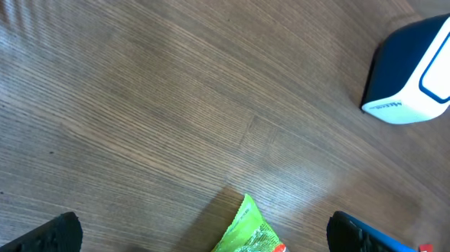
In gripper coordinates, how is the green packet offset from the fingertips? Measure in cm. Just the number. Count left and up and forward as positive.
-4.8, -13.8, +12.0
